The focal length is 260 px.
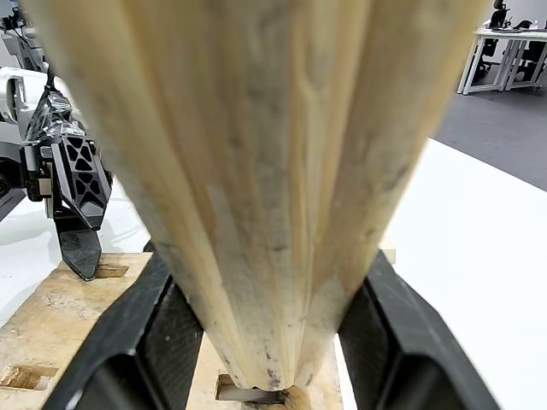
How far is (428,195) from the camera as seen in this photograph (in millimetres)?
324

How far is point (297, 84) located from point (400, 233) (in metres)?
0.274

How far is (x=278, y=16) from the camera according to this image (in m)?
0.033

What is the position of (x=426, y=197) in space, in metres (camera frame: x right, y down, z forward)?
(0.191, -0.028, 0.321)

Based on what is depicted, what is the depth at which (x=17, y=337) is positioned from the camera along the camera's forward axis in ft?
0.571

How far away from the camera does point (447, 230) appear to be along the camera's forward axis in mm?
272

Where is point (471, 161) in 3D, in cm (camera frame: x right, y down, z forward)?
(29.1, -8.6, 37.9)

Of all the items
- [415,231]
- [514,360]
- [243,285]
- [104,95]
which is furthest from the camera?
[415,231]

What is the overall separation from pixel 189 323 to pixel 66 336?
0.166 metres

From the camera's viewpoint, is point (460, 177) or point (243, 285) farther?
point (460, 177)

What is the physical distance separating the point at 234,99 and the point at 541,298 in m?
0.283

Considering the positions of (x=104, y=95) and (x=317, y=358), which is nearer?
(x=104, y=95)

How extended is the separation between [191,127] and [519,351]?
246mm

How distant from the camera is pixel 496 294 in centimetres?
20.8

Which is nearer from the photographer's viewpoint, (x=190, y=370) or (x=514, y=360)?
(x=190, y=370)

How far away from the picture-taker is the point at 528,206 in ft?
0.945

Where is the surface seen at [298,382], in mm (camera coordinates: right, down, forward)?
(11, 63, 102)

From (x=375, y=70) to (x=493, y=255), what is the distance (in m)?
0.282

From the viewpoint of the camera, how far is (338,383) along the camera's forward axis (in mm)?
137

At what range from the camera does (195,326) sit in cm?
7.3

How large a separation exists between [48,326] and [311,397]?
0.185m

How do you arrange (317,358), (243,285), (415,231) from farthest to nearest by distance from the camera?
(415,231), (317,358), (243,285)

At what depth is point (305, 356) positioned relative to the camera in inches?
3.37
